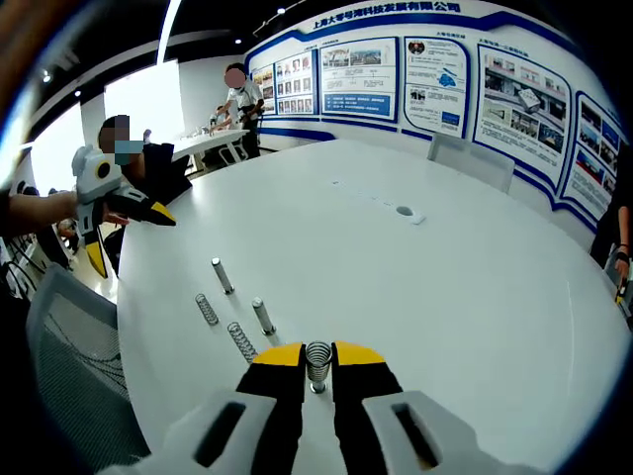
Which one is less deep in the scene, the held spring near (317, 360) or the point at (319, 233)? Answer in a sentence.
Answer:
Comparing the held spring near (317, 360) and the point at (319, 233), the smaller distance from the camera belongs to the held spring near (317, 360).
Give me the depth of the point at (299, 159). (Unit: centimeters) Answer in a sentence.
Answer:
The point at (299, 159) sits 75.7 centimeters from the camera.
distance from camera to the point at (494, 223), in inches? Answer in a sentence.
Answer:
The camera is separated from the point at (494, 223) by 16.2 inches.
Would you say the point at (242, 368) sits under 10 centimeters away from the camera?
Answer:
No
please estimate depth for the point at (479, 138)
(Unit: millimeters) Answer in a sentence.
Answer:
From the lens, the point at (479, 138) is about 1283 millimeters away.
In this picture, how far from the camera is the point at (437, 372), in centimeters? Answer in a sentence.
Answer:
Along the camera's viewing axis, the point at (437, 372) is 17.1 centimeters out.
